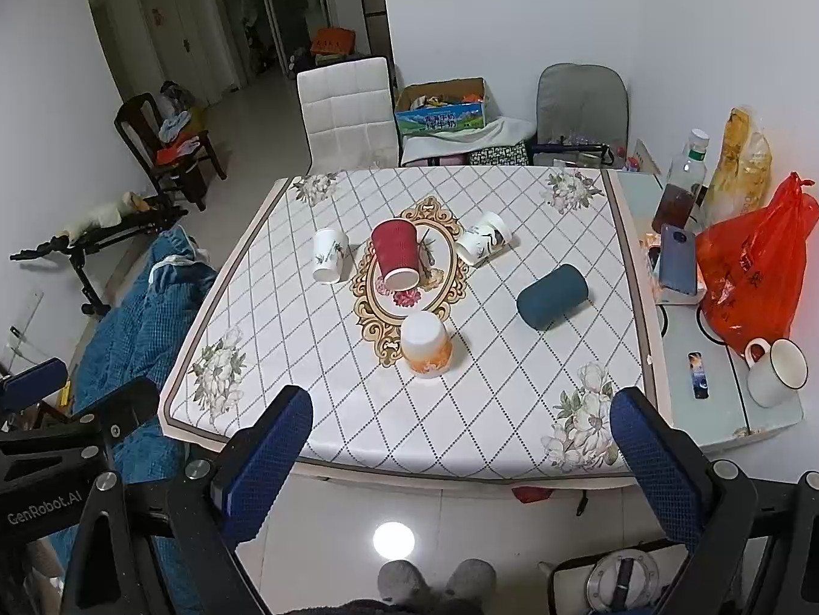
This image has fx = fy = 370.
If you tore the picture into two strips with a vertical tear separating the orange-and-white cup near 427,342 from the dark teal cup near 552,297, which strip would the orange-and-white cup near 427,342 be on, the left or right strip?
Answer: Left.
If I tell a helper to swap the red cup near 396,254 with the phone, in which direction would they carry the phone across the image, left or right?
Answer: Left.
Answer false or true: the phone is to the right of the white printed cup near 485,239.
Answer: True.
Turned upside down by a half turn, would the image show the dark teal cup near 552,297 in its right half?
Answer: No.
